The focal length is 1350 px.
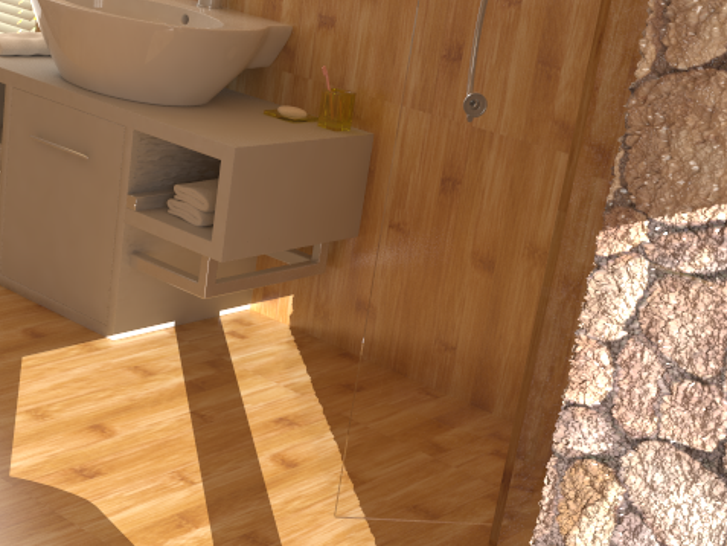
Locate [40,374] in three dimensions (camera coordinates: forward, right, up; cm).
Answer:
(306, -74, -23)

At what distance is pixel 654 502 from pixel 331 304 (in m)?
1.99

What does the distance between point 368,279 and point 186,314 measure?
0.49 m

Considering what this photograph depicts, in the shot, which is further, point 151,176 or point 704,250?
point 151,176

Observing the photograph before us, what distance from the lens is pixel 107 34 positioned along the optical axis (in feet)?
10.4

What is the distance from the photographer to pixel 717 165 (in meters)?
1.49

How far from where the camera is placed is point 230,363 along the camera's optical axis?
3.30 metres

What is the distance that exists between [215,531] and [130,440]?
402 mm

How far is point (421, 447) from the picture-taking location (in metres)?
2.55

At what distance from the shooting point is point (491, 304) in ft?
8.13

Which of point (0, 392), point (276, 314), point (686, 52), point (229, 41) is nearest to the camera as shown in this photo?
point (686, 52)

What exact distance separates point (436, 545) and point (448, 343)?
1.31 ft

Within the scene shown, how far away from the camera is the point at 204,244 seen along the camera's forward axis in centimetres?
308

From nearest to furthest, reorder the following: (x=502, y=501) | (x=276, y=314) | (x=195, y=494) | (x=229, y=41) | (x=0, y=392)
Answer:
(x=502, y=501), (x=195, y=494), (x=0, y=392), (x=229, y=41), (x=276, y=314)

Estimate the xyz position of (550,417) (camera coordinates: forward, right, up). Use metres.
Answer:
(1.67, 0.23, -0.18)

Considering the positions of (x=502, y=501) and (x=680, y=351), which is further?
(x=502, y=501)

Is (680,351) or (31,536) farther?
(31,536)

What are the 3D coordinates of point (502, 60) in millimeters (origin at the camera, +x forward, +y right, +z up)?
(2337, 237, 363)

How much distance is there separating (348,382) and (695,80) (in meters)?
1.91

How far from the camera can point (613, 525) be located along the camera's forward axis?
5.35ft

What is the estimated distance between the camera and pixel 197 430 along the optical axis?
290cm

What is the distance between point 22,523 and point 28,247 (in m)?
1.22

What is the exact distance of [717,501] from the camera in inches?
60.7
